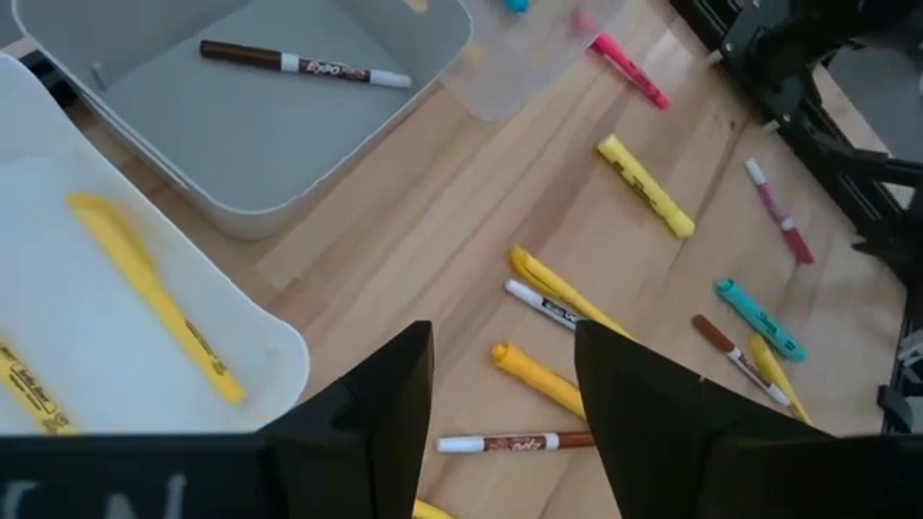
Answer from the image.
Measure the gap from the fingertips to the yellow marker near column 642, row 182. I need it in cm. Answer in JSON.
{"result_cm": 35.7}
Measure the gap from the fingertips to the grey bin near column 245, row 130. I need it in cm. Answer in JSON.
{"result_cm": 25.7}
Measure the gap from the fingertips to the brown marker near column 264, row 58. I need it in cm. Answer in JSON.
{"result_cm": 28.1}
